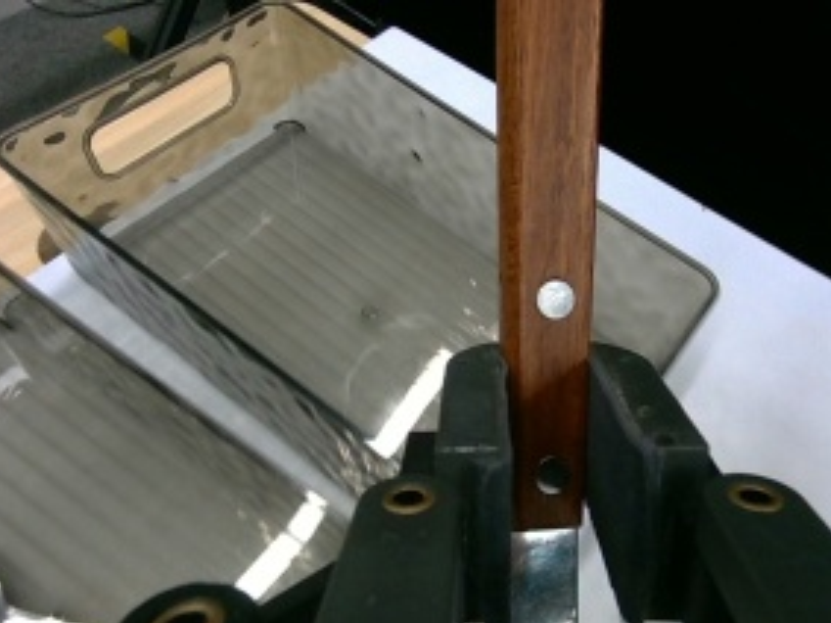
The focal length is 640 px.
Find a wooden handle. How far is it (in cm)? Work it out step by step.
Position in the image: (547, 36)
Opposite edges: (500, 264), (591, 264)
Size in pixels = 591 - 500 = 91 px
Physical size: about 1.2 cm
Distance = focal length * physical size / size in pixels = 640 * 1.2 / 91 = 8.4 cm
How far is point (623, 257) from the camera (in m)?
0.296
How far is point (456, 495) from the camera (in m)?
0.069
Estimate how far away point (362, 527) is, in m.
0.063
